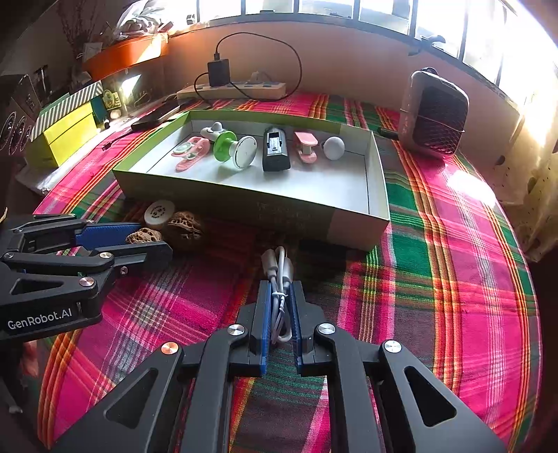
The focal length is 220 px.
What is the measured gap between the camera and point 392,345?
6.4 cm

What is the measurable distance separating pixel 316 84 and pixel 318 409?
0.581m

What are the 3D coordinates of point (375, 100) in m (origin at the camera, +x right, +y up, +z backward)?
(0.241, 0.327, -0.414)

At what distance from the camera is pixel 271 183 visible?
0.192m

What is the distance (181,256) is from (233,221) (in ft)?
0.155

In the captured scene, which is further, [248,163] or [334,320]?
[248,163]

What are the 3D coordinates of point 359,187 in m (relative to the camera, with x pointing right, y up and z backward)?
(0.079, 0.044, -0.193)

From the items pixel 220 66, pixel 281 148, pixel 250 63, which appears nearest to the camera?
pixel 281 148

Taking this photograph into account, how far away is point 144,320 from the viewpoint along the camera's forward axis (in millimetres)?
111

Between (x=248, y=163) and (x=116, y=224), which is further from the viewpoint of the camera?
(x=248, y=163)

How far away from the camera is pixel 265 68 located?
42.5cm

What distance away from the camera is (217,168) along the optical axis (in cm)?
20.7

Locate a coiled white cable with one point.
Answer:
[277,269]

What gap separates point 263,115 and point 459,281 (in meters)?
0.269

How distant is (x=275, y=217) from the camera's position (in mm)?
146

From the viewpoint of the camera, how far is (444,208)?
18.8 cm

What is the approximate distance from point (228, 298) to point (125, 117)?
56.7 centimetres

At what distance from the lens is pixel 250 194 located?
13.6cm
